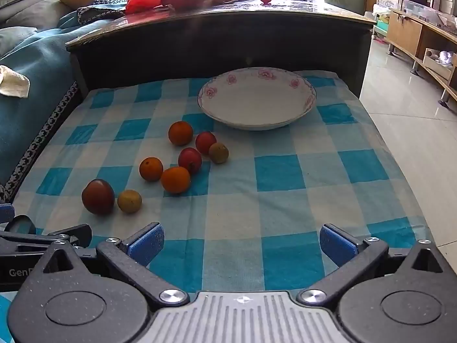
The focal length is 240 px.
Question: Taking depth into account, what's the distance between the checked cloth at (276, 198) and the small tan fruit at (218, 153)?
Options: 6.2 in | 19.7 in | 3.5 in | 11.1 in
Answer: 3.5 in

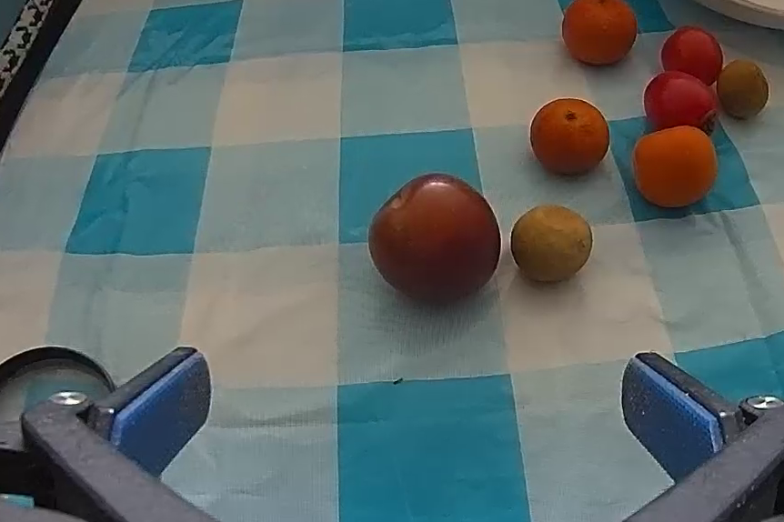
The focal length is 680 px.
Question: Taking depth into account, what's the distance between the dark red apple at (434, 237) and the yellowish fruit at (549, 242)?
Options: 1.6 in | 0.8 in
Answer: 1.6 in

